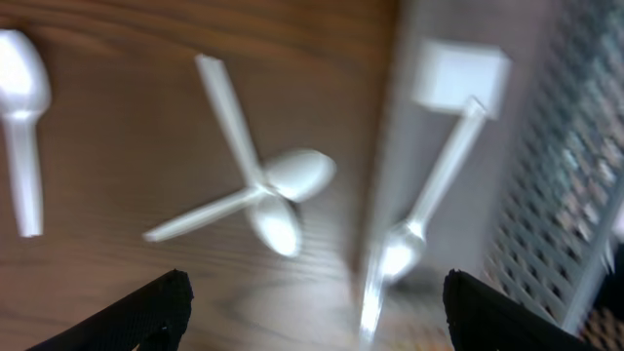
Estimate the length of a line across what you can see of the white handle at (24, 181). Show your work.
True size ≈ 10.2 cm
Opposite edges: (18, 120), (31, 236)
Apparent size = √((31 - 18)² + (236 - 120)²) = 117 px
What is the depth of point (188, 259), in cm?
28.3
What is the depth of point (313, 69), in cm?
23.7
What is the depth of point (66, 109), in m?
0.247
